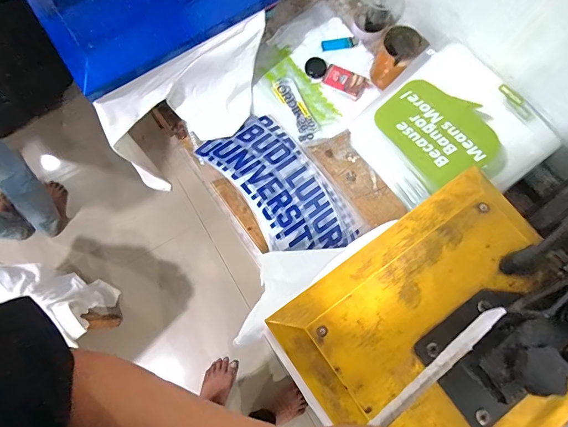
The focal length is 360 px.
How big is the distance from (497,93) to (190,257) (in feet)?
3.772

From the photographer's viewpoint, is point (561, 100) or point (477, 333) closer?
point (477, 333)

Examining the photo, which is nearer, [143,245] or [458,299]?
[458,299]

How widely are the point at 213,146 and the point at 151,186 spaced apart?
0.278 meters

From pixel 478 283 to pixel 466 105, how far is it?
0.340 m

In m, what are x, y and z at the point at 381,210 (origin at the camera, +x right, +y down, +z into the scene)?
(0.191, -0.006, 0.700)

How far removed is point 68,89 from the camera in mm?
1620

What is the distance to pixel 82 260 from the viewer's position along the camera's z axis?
4.545 ft

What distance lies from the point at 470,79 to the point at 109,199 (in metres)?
1.325

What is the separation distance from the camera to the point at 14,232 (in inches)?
51.87

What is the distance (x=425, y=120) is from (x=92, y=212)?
1299 millimetres

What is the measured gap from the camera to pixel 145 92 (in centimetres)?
64.2

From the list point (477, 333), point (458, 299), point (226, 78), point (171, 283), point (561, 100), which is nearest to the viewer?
point (477, 333)

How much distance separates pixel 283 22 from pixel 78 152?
1.195 meters

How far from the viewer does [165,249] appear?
142.3 cm

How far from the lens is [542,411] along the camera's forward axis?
1.388ft

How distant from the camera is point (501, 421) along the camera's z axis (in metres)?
0.420

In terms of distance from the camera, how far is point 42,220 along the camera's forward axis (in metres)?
1.294

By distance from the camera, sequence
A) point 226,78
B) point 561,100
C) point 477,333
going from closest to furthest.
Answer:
point 477,333 → point 561,100 → point 226,78

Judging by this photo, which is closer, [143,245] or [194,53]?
[194,53]

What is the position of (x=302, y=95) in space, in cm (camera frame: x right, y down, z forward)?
(3.9, -24.8, 75.7)

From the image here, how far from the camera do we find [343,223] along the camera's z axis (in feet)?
2.259

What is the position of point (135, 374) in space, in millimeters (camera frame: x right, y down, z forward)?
(-145, 157, 350)
